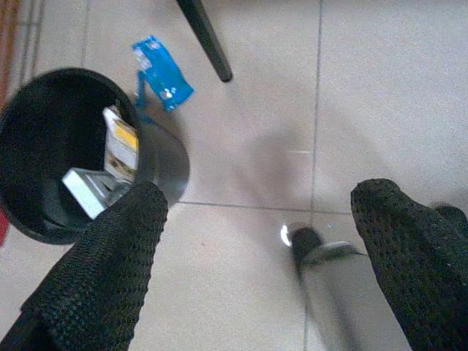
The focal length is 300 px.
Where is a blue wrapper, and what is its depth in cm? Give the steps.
Position in the image: (159, 71)
Endpoints: (138, 42), (179, 104)
Apparent size = sqrt((179 - 138)^2 + (104 - 42)^2) = 74 px
Actual size ≈ 14.4 cm
Depth = focal length * actual size / apparent size = 300 * 14.4 / 74 = 58.4 cm
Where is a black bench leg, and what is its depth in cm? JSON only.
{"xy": [213, 50], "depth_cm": 47.3}
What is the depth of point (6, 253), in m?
0.677
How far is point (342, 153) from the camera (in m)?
0.555
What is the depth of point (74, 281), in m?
0.057
